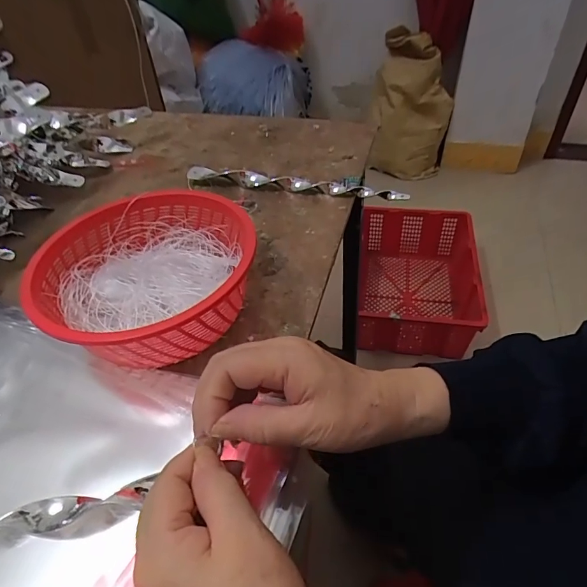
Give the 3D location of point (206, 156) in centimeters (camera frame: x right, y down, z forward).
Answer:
(-12.9, -20.3, 62.5)

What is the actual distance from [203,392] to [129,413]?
10.6cm

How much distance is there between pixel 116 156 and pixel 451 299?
1.079 metres

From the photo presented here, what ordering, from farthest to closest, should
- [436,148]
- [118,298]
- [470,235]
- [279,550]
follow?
[436,148]
[470,235]
[118,298]
[279,550]

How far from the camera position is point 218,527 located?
0.188 metres

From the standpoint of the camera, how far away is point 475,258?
122.2 cm

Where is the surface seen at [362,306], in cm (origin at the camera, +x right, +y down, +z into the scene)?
(23.5, 4.3, 138.3)

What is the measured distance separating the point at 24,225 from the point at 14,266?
0.086 metres

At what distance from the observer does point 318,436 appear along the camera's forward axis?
0.755 ft

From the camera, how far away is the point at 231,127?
67.0cm

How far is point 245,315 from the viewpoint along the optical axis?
0.389m

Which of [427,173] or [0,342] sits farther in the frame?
[427,173]

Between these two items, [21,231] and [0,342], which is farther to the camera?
[21,231]

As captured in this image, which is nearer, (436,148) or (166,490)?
(166,490)

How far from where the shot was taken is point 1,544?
0.262 metres

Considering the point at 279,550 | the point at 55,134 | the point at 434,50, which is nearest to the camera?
the point at 279,550

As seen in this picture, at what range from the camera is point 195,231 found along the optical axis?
0.417 metres

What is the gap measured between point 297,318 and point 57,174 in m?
0.403

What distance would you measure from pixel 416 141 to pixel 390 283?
0.764 metres

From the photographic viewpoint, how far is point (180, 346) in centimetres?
31.9

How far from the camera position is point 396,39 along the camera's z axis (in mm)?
1643

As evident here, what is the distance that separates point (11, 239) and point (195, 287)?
29.0cm

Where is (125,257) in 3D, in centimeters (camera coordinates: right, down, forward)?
(-16.1, -3.4, 40.5)
